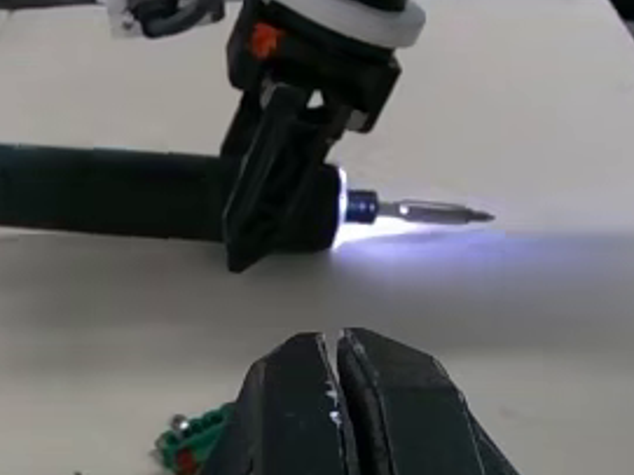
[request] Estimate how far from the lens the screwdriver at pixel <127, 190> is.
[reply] 14.6 inches.
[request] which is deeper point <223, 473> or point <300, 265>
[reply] Point <300, 265>.
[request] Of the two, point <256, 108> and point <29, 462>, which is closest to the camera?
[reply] Point <29, 462>.
